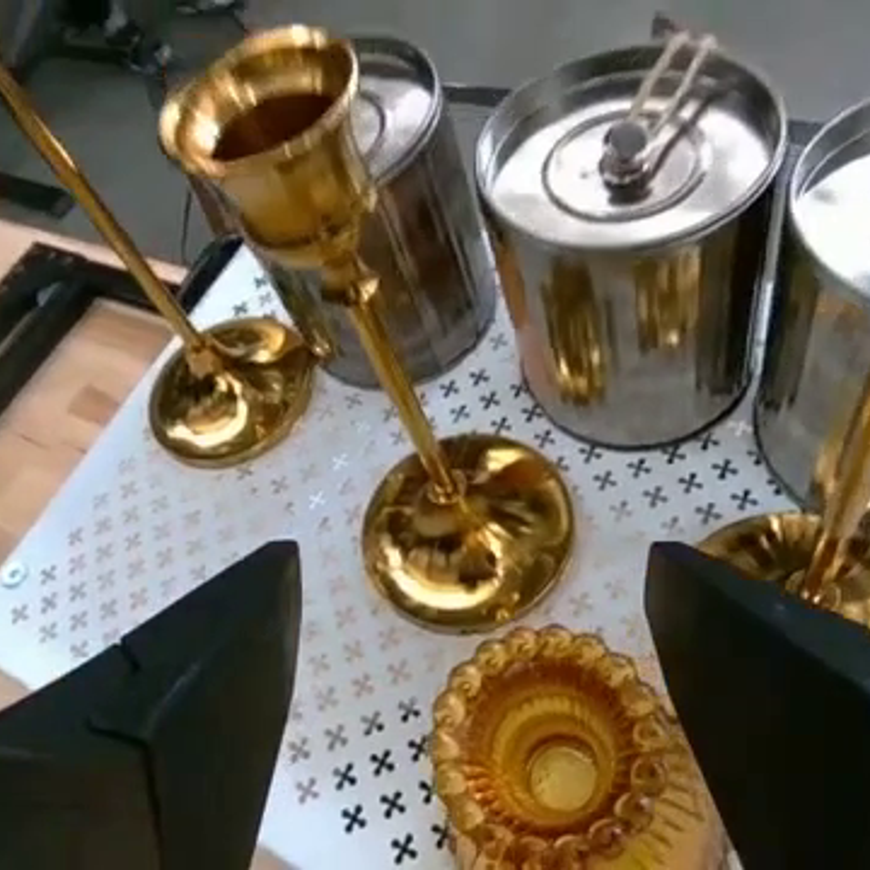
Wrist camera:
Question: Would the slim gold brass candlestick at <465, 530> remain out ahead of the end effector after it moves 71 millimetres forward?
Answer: Yes.

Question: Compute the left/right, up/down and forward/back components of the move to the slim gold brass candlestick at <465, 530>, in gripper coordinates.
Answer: 6 millimetres right; 50 millimetres down; 109 millimetres forward.

